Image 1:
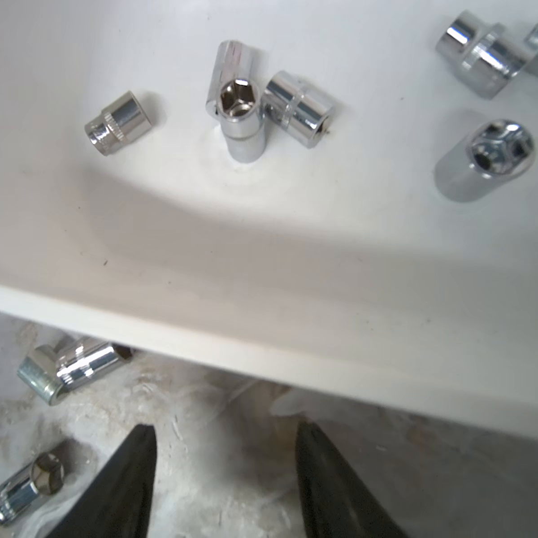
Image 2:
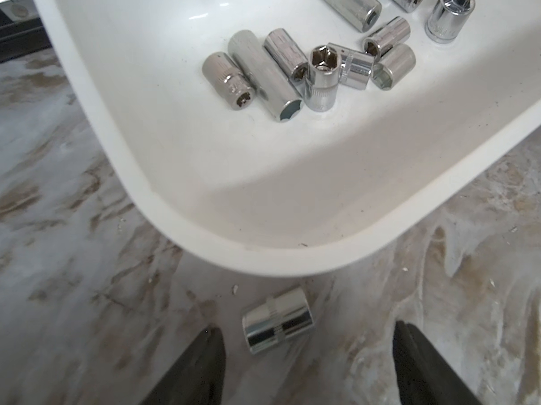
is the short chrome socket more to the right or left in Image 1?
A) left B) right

B) right

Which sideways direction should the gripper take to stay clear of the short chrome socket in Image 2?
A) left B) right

A) left

